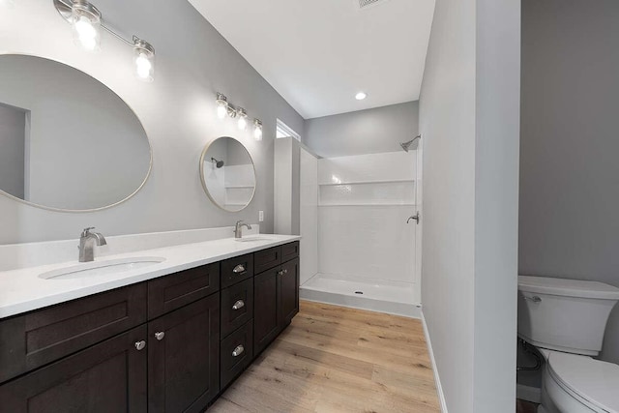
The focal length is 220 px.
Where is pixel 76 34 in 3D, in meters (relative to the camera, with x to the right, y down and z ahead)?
(-1.09, -0.81, 1.03)

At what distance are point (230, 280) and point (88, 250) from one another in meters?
0.67

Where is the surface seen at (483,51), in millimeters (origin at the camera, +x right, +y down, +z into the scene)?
(576, -514, 729)

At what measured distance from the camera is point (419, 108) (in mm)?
2826

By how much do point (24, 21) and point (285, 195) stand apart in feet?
6.70

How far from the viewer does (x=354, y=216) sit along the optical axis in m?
3.27

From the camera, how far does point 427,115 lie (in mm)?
2033

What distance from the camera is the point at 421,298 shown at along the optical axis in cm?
232

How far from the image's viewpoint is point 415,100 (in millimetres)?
2994

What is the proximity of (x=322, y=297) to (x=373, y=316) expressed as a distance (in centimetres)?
62

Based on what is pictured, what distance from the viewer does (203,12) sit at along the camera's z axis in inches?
66.6

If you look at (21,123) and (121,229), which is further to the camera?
(121,229)

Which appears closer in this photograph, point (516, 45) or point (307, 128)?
point (516, 45)

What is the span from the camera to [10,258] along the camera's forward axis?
0.87m

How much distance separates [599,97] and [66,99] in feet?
8.90

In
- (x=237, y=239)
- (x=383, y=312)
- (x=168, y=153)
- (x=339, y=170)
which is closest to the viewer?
(x=168, y=153)

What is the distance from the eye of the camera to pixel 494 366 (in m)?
0.72

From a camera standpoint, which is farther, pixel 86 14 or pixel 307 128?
pixel 307 128

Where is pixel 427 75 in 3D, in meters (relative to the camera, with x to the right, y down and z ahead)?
(1.06, -1.17, 1.97)

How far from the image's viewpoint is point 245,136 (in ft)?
7.18

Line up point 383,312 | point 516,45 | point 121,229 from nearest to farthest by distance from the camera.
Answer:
point 516,45 → point 121,229 → point 383,312

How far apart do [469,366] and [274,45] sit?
2.55m

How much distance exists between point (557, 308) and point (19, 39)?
273cm
